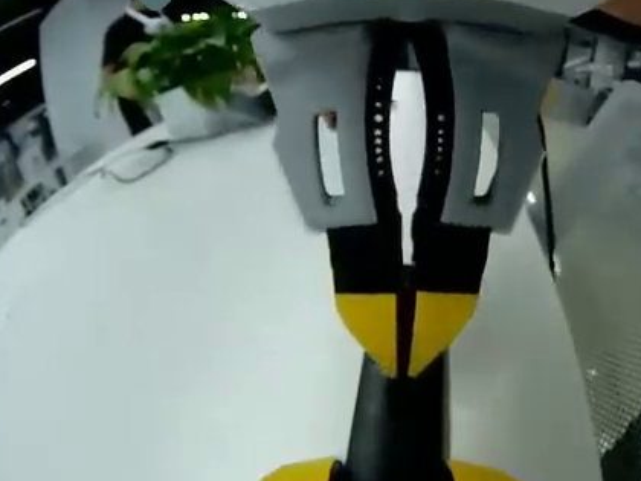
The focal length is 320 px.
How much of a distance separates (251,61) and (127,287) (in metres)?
0.550

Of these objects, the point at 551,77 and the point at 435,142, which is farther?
the point at 435,142

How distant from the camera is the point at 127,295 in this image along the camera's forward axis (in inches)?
9.58

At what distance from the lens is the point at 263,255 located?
0.249 m

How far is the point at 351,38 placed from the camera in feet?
0.238

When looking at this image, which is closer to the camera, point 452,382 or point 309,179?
point 309,179

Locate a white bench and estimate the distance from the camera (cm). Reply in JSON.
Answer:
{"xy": [135, 367], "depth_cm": 17.9}

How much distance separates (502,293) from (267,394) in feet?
0.496

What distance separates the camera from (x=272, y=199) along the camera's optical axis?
32.8cm

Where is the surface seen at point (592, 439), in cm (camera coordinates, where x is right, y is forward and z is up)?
(12.3, 8.8, -8.9)

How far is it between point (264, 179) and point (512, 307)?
299 millimetres

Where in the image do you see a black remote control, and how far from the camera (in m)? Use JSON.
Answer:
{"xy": [394, 449], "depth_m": 0.101}

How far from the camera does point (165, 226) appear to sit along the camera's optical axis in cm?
33.0

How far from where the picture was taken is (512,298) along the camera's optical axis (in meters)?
0.172

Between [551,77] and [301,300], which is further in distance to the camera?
[301,300]

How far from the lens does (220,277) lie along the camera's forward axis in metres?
0.236

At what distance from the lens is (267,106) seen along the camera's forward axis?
25.48 inches

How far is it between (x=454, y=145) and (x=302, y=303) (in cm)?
14.3

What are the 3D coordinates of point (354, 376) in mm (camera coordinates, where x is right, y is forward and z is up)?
(16, 150, -67)
